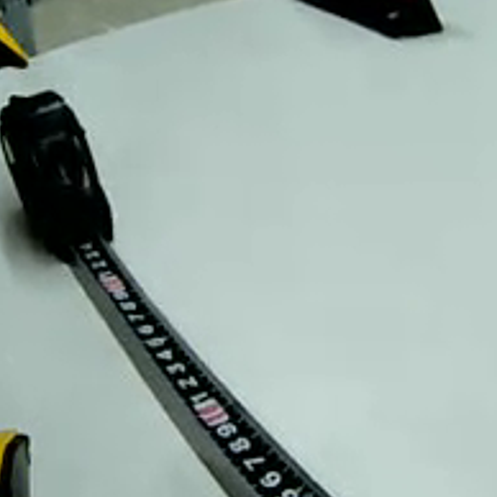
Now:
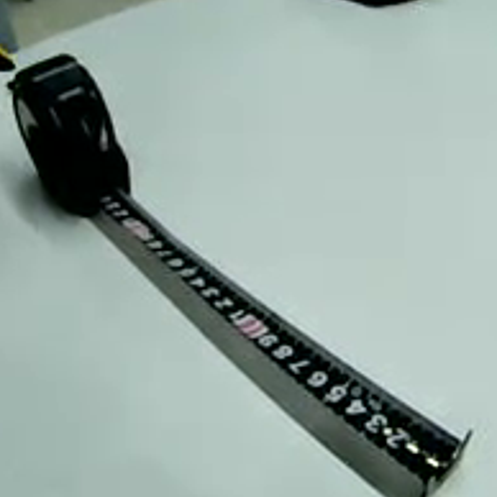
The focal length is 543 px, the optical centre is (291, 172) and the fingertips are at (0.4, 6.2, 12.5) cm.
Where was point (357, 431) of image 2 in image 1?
out of view
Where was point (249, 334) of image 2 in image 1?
[208, 421]
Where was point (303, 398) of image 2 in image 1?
out of view
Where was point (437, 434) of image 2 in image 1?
out of view
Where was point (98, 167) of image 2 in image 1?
[79, 212]
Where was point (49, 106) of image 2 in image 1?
[31, 148]
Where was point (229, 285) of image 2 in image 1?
[196, 362]
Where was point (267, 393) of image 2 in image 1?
[220, 484]
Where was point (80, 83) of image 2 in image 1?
[64, 126]
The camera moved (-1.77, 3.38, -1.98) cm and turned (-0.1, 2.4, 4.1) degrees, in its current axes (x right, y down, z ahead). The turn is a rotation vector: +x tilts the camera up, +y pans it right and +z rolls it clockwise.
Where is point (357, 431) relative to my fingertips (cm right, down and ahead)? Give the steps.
Same point in image 1: out of view, so can't triangulate
Depth by eye ~ 18.1 cm
Right of the camera ~ 2.4 cm
Down from the camera ~ 9.4 cm
From the fingertips = (right, down, depth) - fingertips = (2.4, 9.4, 18.1) - (0.4, 6.2, 12.5) = (2.0, 3.2, 5.6) cm
Between the fingers? no
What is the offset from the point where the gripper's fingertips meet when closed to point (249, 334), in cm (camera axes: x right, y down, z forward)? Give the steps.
Same point in image 1: (208, 421)
Lens distortion: too large to triangulate
Depth by eye ~ 22.1 cm
Right of the camera ~ -1.8 cm
Down from the camera ~ 6.8 cm
From the fingertips = (right, down, depth) - fingertips = (-1.8, 6.8, 22.1) - (0.4, 6.2, 12.5) = (-2.2, 0.6, 9.6) cm
Between the fingers? no
